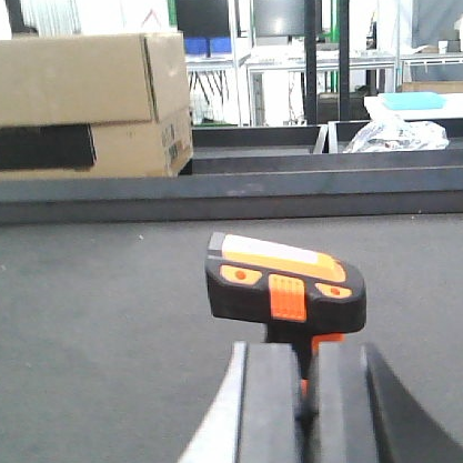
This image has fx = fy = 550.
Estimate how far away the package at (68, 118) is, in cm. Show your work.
Real size ≈ 23.0 cm
Edges: (66, 37), (71, 177)
Size in the image = √((71 − 66)² + (177 − 37)²) = 140 px
Distance = focal length × real size ÷ size in the image = 550 × 23.0 ÷ 140 = 90.4 cm
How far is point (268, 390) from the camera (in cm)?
9.8
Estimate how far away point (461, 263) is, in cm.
73.8
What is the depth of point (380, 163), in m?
1.13
